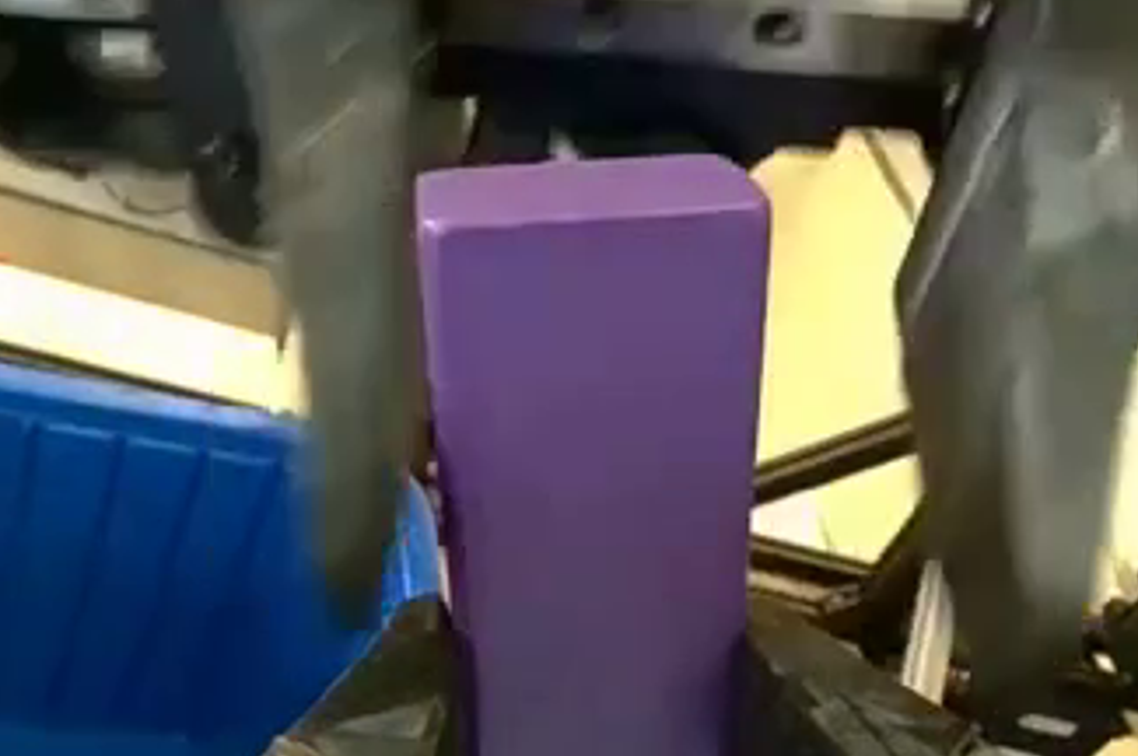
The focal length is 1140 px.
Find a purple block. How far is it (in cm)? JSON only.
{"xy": [593, 519], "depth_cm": 9.4}
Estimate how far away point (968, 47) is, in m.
0.126
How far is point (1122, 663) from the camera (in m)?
0.876
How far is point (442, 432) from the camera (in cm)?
9.0
